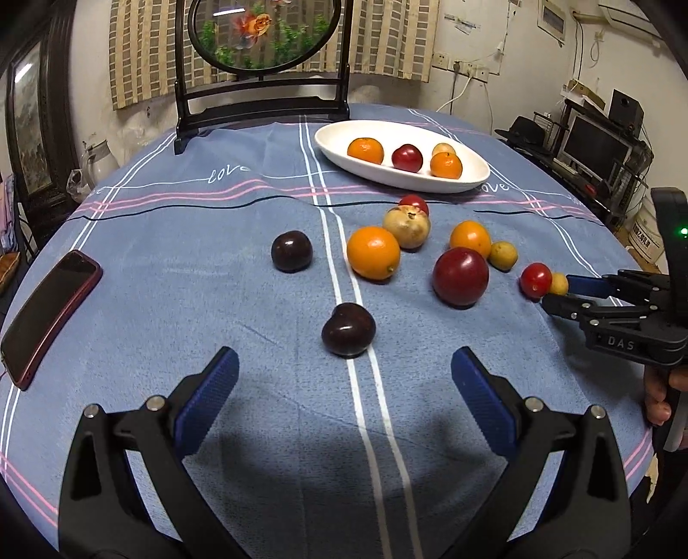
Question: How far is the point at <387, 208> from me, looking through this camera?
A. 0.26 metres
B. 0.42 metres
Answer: A

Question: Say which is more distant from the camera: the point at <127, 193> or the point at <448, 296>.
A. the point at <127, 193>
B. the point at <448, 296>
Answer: A

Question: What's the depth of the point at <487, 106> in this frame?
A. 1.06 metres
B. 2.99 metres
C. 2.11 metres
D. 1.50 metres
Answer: A

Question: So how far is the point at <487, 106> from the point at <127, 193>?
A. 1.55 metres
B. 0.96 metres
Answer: A

